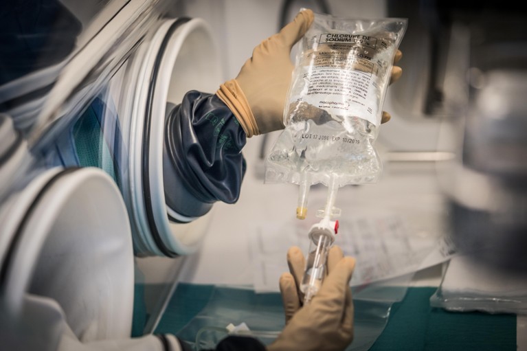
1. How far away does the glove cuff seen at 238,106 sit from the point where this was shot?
78.2 centimeters
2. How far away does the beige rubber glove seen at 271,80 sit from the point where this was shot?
79.3 centimeters
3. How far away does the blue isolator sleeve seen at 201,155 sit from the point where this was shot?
76.7 centimeters
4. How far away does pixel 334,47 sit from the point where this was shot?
77.2 centimeters
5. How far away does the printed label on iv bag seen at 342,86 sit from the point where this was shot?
74.0 centimeters
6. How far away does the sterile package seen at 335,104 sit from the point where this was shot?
73.8 centimeters
